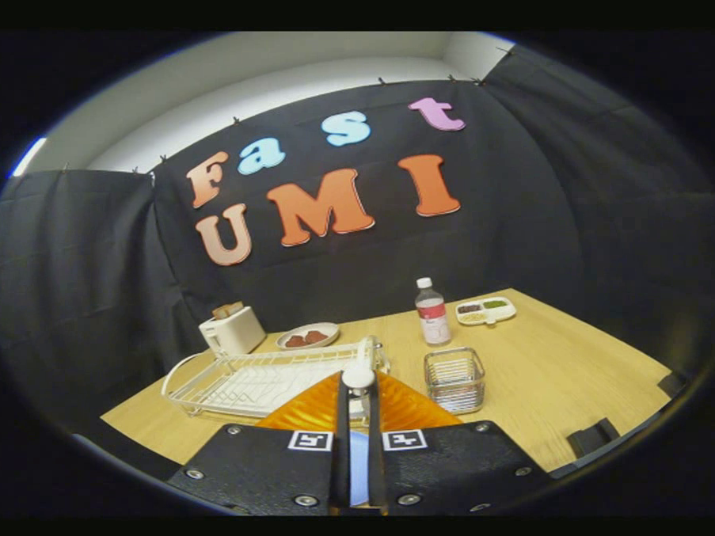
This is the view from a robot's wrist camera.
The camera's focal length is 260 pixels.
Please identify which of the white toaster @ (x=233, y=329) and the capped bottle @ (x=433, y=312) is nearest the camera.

the capped bottle

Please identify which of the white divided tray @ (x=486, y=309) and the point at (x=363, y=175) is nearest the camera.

the white divided tray @ (x=486, y=309)

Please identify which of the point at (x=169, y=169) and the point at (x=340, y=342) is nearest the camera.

the point at (x=340, y=342)

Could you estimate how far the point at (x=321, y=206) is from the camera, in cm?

around 87.7 cm

